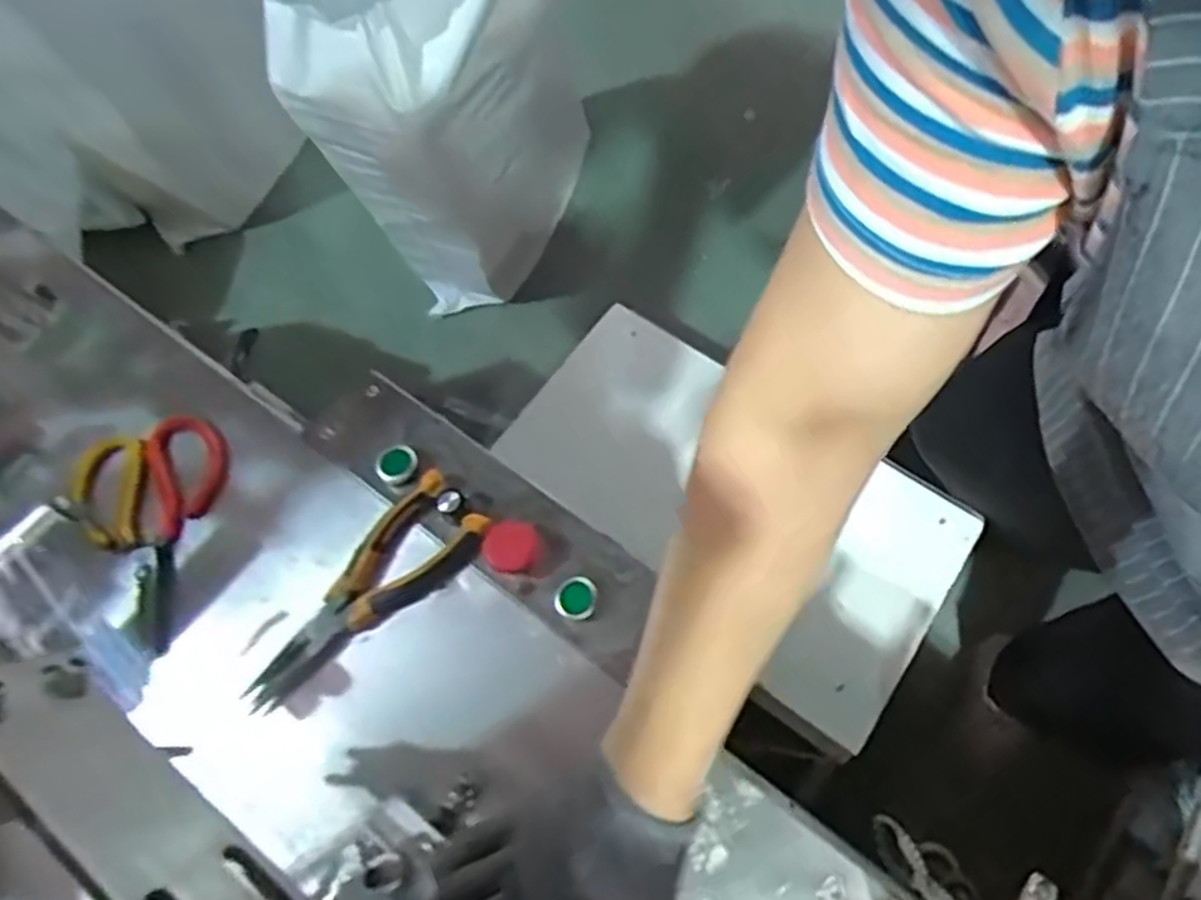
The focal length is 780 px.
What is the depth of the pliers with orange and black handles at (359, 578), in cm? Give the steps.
Endpoints: (462, 495), (253, 712)
Physical size ≈ 21.6 cm
Apparent size = √((462 - 253)² + (712 - 495)²) = 301 px
Distance = focal length × physical size / apparent size = 780 × 21.6 / 301 = 56.0 cm
